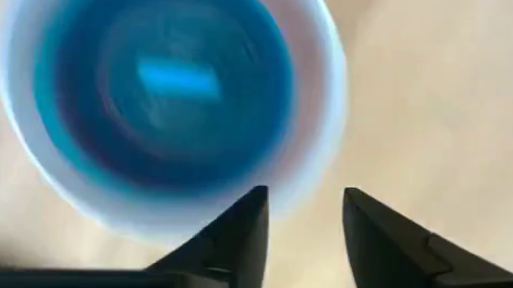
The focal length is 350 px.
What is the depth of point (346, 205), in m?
0.102
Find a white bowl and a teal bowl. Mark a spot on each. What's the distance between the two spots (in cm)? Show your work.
White bowl: at (315, 72), depth ~ 21.3 cm
Teal bowl: at (166, 76), depth ~ 21.0 cm
Difference in the image plane ~ 8.9 cm
Depth difference = 21.3 - 21.0 = 0.3 cm
Total distance = sqrt(difference in the image plane**2 + depth difference**2) = sqrt(8.9**2 + 0.3**2) = 8.9 cm
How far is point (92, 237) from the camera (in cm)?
24.8
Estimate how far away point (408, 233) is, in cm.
7.4
